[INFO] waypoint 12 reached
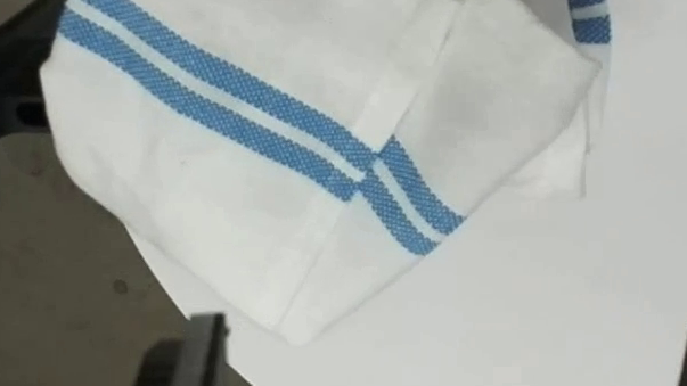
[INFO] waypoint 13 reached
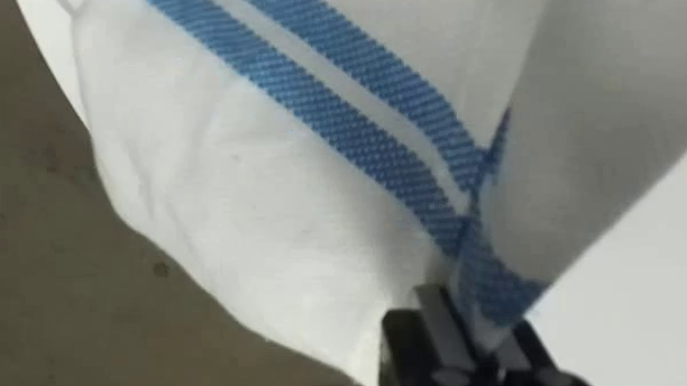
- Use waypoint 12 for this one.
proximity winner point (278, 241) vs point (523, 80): point (523, 80)
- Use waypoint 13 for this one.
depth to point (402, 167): 180 millimeters
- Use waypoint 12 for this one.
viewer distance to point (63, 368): 1717 millimeters
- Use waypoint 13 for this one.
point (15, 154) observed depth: 1408 millimeters
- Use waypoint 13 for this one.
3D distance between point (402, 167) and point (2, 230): 1473 millimeters
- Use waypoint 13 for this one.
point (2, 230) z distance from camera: 1504 millimeters
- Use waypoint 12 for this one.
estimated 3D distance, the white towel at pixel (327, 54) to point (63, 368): 1608 millimeters
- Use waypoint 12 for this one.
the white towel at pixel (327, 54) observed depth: 279 millimeters
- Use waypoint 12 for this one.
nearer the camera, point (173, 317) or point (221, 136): point (221, 136)
